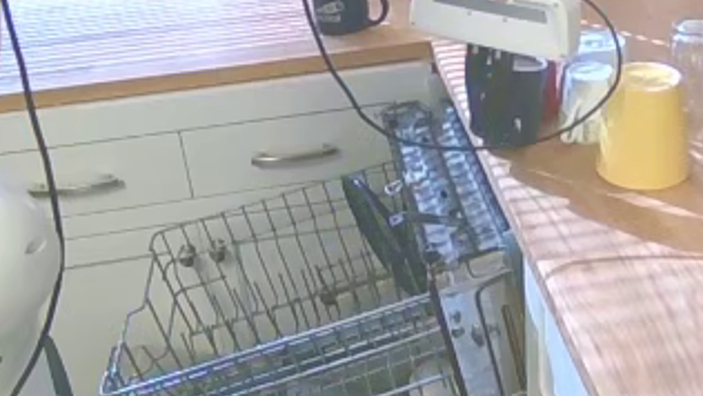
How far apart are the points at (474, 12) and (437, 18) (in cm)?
5.1
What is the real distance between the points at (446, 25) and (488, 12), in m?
0.058
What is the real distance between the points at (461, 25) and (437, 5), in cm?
3.8
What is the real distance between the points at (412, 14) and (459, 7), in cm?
6.4
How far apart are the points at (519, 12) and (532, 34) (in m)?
0.028
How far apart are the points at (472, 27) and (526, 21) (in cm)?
6.7
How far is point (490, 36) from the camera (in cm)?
95.8
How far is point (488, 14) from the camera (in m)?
0.953
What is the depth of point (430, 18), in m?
0.993
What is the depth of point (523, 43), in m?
0.939
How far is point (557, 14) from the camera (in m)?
0.905
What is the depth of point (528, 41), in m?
0.936
